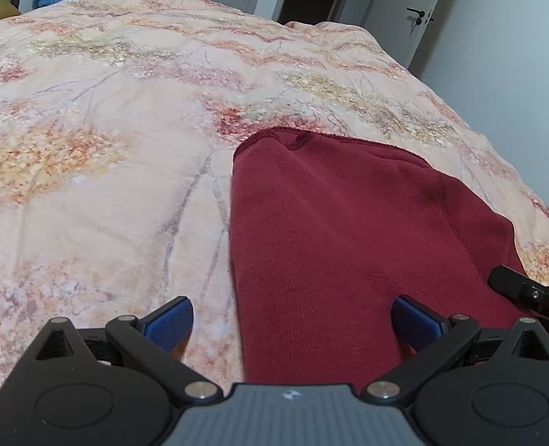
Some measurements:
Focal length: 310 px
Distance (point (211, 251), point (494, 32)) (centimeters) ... 229
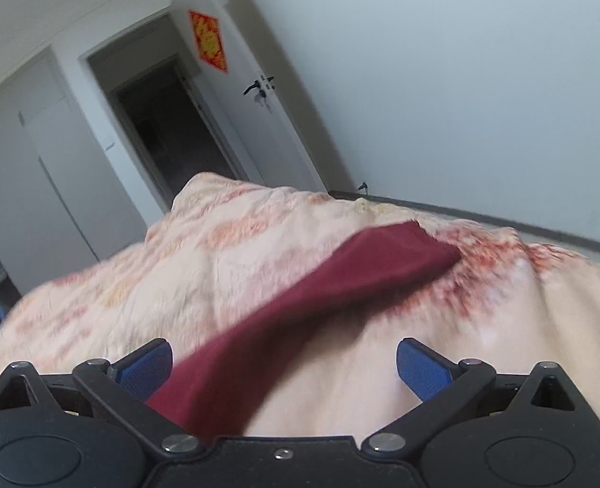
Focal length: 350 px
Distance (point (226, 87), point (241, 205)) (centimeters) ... 198
